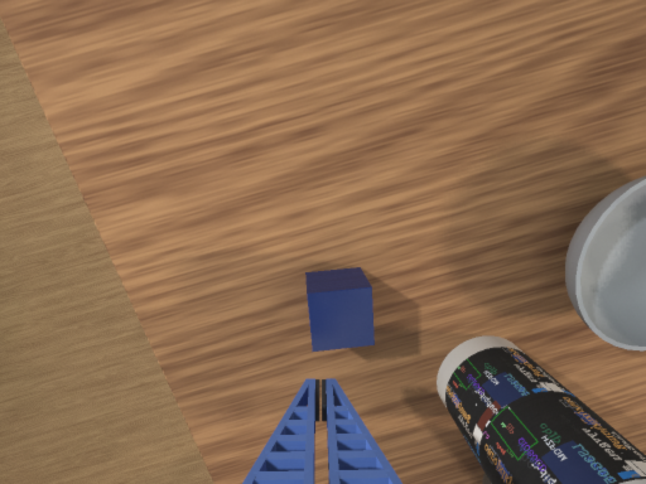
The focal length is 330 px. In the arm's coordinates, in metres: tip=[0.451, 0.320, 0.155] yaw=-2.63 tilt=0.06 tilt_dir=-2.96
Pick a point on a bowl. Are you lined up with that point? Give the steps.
Bowl: pixel (612, 267)
Spot straight below the gripper: (314, 325)
Offset right in the image ~ 0.207 m
Offset up in the image ~ 0.036 m
Image right, in the arm's axes = (cos(yaw), sin(yaw)) = (cos(-2.63), sin(-2.63)) = (-0.872, -0.490)
Image up, in the arm's axes = (-sin(yaw), cos(yaw)) = (0.490, -0.872)
Move = offset right * image right + offset up * image up = 0.207 * (-0.872, -0.490) + 0.036 * (0.490, -0.872) = (-0.163, -0.133) m
Goal = tip + move = (0.451, 0.320) + (-0.163, -0.133) = (0.288, 0.187) m
Length of the move = sqrt((-0.163)**2 + (-0.133)**2) = 0.210 m
Lined up (within 0.02 m)? 0.210 >= 0.02, so no
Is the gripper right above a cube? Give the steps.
Cube: pixel (340, 309)
Spot straight below the gripper: (314, 325)
Offset right in the image ~ 0.013 m
Offset up in the image ~ 0.029 m
Image right, in the arm's axes = (cos(yaw), sin(yaw)) = (cos(-2.63), sin(-2.63)) = (-0.872, -0.490)
Image up, in the arm's axes = (-sin(yaw), cos(yaw)) = (0.490, -0.872)
Move = offset right * image right + offset up * image up = 0.013 * (-0.872, -0.490) + 0.029 * (0.490, -0.872) = (0.003, -0.032) m
Goal = tip + move = (0.451, 0.320) + (0.003, -0.032) = (0.454, 0.288) m
Length of the move = sqrt(0.003**2 + (-0.032)**2) = 0.032 m
Lined up (within 0.02 m)? 0.032 >= 0.02, so no
